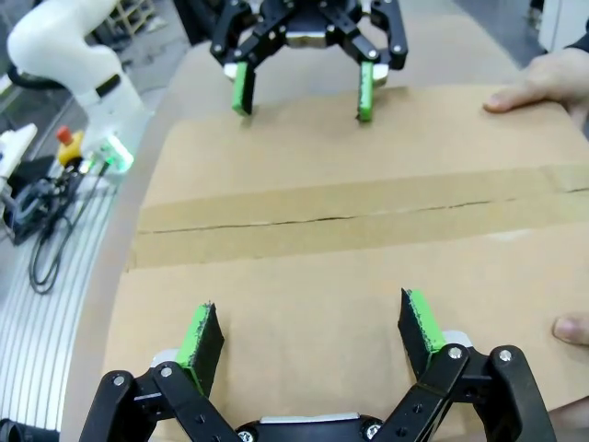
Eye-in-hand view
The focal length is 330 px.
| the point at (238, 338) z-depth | 15.3 cm |
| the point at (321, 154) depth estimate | 21.7 cm |
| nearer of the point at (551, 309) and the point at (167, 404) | The point at (167, 404) |
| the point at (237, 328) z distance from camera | 15.7 cm |
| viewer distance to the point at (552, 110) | 20.8 cm |
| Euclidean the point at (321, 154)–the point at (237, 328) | 12.3 cm |
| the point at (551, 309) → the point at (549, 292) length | 1.0 cm |
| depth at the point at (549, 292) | 13.5 cm |
